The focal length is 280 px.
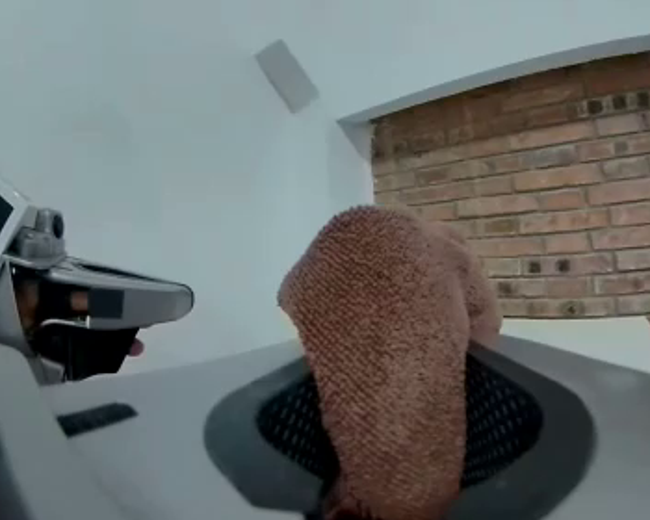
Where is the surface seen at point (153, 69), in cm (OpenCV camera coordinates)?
(-50.7, -48.2, 64.8)

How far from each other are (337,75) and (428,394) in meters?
1.021

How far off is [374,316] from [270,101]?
101.7 centimetres

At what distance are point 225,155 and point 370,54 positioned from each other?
1.813 feet

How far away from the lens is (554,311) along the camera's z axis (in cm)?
61.4

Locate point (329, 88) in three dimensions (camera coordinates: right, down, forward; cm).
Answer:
(-0.8, -57.5, 85.4)

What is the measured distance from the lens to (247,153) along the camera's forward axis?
0.863 meters

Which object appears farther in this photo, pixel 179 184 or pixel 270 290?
pixel 270 290

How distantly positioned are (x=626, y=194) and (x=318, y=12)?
1174 millimetres

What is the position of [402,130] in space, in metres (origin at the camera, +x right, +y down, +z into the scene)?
(0.253, -0.440, 0.873)

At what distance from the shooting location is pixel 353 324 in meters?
0.070

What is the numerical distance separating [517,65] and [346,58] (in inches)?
22.56

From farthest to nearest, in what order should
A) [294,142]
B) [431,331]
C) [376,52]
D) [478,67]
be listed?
[294,142] > [376,52] > [478,67] > [431,331]

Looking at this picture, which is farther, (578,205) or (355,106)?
(355,106)

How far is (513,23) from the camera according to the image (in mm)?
427

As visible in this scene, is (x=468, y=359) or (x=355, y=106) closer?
(x=468, y=359)

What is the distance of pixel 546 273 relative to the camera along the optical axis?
61.5 cm

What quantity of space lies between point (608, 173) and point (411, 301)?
79.8cm

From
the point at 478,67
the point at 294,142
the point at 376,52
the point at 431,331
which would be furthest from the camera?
the point at 294,142

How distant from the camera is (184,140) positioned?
73.6 centimetres

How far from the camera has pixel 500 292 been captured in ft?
2.349

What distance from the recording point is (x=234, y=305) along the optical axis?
85.5cm

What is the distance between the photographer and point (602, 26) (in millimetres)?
284
